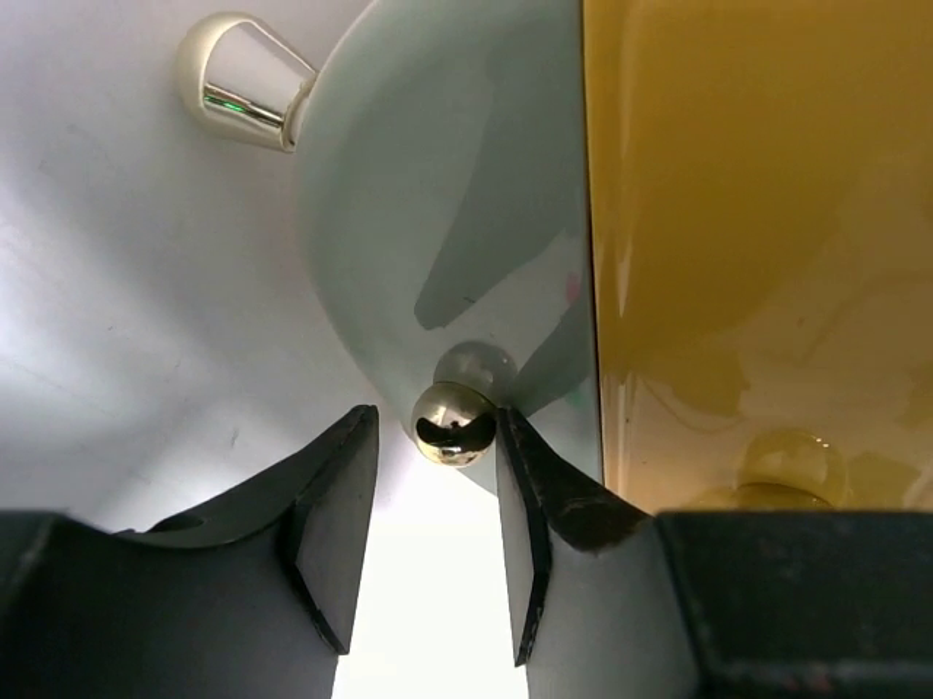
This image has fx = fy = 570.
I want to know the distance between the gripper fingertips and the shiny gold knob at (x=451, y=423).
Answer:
Something like 1.2 cm.
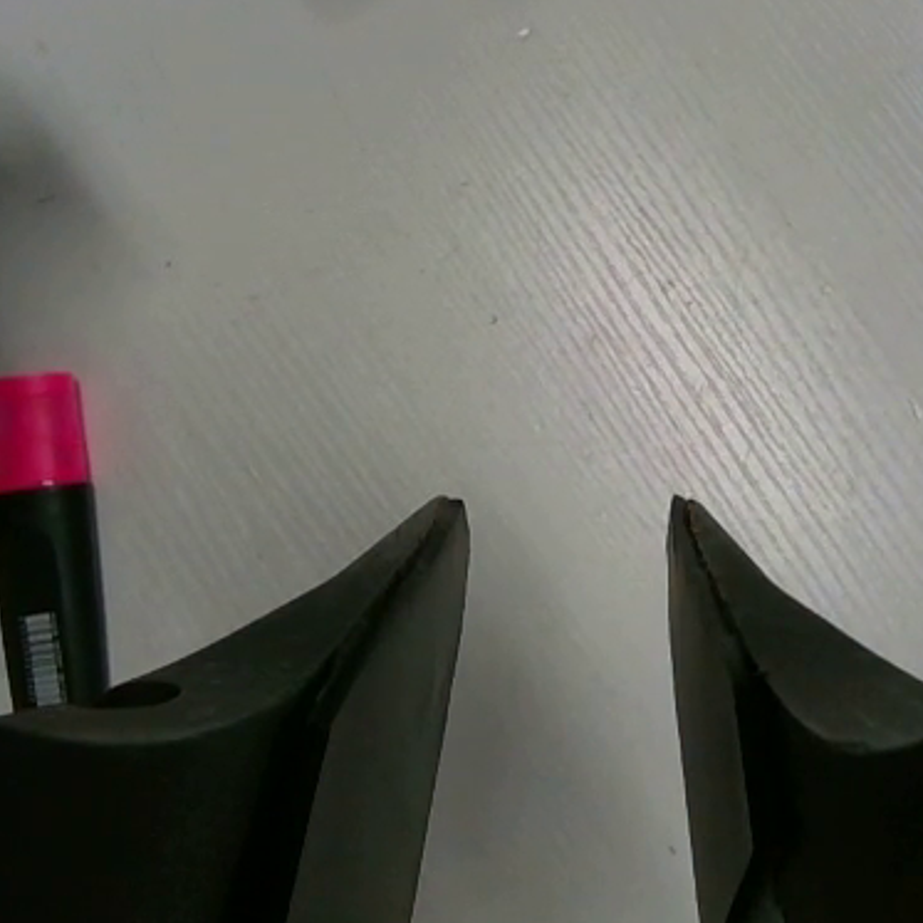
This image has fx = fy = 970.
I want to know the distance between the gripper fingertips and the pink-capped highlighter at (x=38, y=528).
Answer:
Something like 19.0 cm.
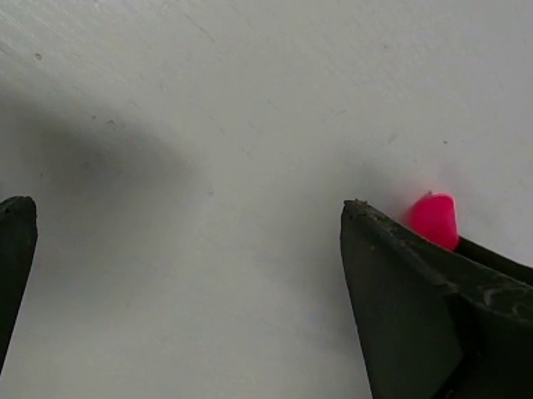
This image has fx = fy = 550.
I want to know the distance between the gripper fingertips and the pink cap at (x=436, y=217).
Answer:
Something like 19.1 cm.
